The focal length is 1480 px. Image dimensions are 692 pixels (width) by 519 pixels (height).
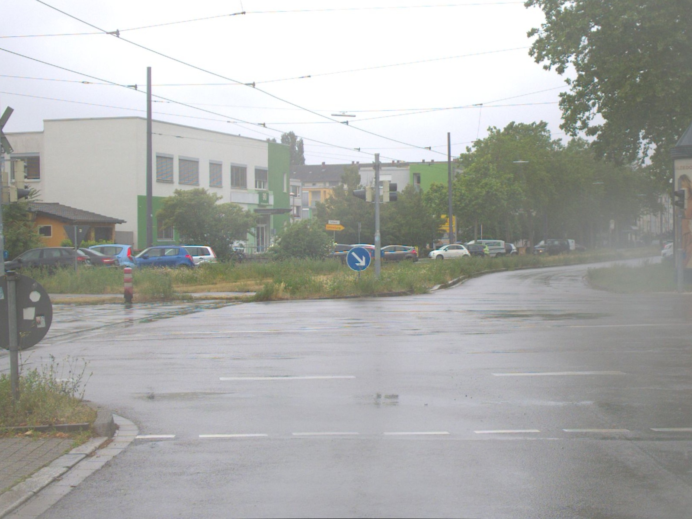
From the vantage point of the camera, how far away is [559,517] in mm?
8008

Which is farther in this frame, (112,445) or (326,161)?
(326,161)

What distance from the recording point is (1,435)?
35.0 ft

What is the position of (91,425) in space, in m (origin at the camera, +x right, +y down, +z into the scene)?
(-1.87, 1.21, 10.92)

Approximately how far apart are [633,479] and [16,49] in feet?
15.5

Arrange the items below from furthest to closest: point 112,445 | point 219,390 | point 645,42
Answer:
point 645,42
point 219,390
point 112,445

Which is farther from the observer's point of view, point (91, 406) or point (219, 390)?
point (219, 390)

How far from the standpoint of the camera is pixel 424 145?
3595cm

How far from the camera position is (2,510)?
27.0ft

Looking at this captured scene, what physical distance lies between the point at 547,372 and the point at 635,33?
35.1 metres

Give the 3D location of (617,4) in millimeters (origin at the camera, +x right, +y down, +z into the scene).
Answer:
(9301, -8651, 50695)

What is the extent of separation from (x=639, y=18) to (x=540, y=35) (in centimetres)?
649

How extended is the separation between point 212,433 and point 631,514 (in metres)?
4.13

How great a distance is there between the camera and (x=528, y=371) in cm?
1607

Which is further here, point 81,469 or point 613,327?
point 613,327

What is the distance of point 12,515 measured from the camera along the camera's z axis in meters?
8.18

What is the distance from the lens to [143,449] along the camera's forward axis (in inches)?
414

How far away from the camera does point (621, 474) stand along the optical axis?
9456mm

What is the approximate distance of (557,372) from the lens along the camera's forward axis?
16079 mm

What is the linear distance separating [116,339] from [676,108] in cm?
3823

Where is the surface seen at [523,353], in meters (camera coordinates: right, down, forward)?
(2.23, 1.17, 18.59)

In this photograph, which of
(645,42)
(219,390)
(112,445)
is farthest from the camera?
(645,42)

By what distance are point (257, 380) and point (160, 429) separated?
3.69 meters
